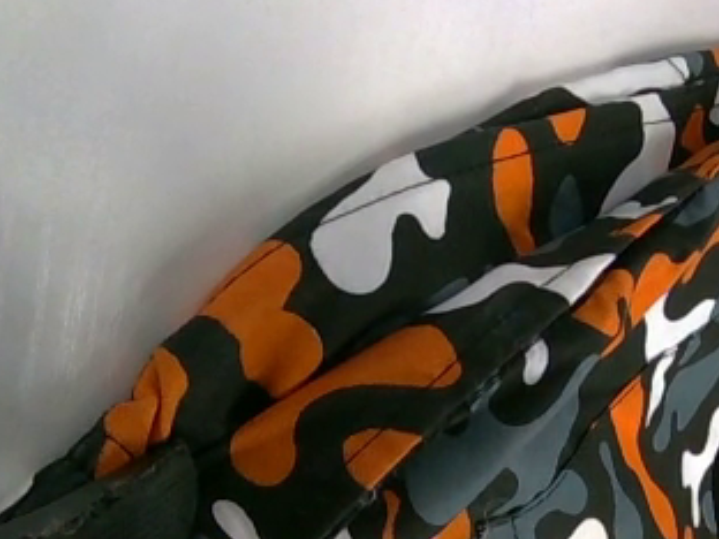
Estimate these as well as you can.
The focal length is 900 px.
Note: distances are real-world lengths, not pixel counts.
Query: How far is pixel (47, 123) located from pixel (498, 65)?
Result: Pixel (47, 123) and pixel (498, 65) sit about 9 cm from each other.
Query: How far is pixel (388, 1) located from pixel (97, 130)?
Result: Pixel (388, 1) and pixel (97, 130) sit about 6 cm from each other.
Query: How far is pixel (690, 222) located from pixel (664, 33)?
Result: Pixel (690, 222) and pixel (664, 33) sit about 6 cm from each other.
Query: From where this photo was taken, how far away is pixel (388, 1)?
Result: The camera is separated from pixel (388, 1) by 17 cm.
